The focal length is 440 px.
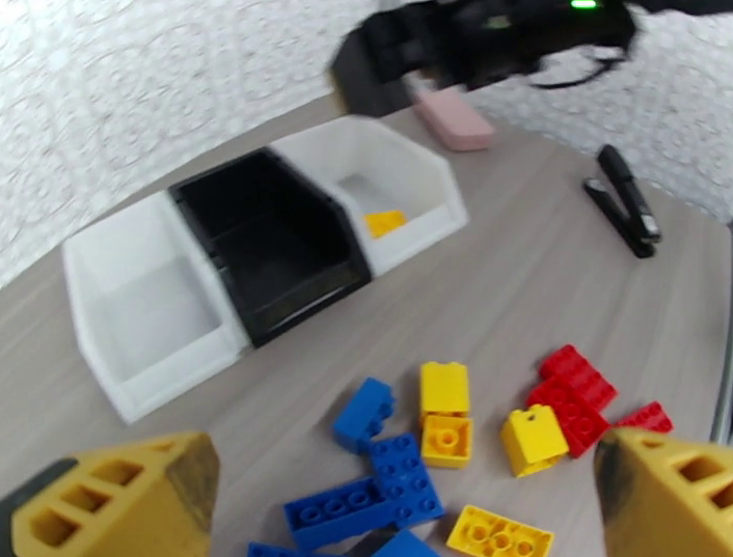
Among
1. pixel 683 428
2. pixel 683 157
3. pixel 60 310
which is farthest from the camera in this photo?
pixel 683 157

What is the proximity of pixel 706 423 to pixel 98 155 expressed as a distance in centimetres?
74.9

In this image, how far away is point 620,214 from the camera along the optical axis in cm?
45.1

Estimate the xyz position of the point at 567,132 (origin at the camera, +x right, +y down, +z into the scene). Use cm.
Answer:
(33.9, -24.6, 64.6)

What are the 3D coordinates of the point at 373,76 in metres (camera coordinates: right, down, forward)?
(0.003, -0.120, 0.239)

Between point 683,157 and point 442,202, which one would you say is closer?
point 442,202

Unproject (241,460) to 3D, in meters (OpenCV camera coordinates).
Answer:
(-0.092, 0.132, 0.283)

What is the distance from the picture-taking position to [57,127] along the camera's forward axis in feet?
1.313

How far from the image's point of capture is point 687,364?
1.049 ft

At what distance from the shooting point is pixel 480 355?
1.130 feet

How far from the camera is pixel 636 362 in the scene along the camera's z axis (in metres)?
0.327

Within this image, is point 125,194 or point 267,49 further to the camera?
point 267,49

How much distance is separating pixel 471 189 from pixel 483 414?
0.958 feet

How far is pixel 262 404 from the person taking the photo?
1.037 feet

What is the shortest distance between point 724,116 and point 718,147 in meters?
0.053

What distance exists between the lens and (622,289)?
15.28 inches

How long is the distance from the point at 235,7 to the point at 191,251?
0.411 metres

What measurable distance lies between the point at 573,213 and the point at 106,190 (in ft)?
2.012

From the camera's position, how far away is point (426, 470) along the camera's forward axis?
0.261m

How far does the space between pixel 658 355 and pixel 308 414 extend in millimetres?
316

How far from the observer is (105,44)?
392 mm

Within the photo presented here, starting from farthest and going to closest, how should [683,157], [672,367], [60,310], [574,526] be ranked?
[683,157]
[60,310]
[672,367]
[574,526]

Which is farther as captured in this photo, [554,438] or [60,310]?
[60,310]
